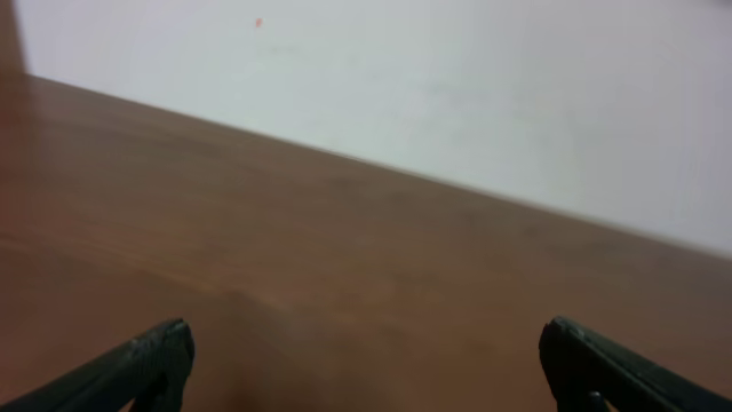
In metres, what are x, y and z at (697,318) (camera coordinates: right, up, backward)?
(0.426, -0.146, -0.477)

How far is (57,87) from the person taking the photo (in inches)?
22.64

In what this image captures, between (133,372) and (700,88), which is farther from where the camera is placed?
(700,88)

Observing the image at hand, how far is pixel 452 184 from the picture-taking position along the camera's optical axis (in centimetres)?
64.5

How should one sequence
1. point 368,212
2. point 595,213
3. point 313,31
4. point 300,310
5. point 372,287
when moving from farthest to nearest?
point 595,213, point 313,31, point 368,212, point 372,287, point 300,310

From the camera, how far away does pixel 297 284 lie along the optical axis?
34.9cm

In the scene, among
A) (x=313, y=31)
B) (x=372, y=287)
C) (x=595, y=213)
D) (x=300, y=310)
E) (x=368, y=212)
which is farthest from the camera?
(x=595, y=213)

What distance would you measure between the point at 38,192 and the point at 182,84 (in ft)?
0.933

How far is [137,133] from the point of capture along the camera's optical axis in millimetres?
518

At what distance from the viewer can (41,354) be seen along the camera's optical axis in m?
0.239

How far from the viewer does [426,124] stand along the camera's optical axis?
23.45 inches

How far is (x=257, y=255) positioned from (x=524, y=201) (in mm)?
484

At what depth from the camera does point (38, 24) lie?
1.799ft

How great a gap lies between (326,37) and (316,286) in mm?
372

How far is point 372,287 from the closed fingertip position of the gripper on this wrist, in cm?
28.1

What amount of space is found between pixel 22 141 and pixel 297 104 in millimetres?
345

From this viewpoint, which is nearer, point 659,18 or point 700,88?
point 659,18

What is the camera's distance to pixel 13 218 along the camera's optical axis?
0.328 meters

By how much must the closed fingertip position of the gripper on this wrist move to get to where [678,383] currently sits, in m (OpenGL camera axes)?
(0.052, 0.004, 0.035)

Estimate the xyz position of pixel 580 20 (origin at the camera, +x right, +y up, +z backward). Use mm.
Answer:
(294, 258, -511)

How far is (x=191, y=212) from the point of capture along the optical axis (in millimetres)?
401

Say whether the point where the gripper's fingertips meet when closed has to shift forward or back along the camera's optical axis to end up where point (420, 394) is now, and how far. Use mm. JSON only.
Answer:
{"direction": "forward", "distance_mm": 189}

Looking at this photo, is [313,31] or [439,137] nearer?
[313,31]

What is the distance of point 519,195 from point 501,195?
32 mm

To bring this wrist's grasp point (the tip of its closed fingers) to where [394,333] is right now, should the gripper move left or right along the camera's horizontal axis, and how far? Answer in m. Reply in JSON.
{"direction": "right", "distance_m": 0.023}

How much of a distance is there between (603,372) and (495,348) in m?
0.299

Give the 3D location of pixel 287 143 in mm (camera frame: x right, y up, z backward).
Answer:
(-135, 104, -618)
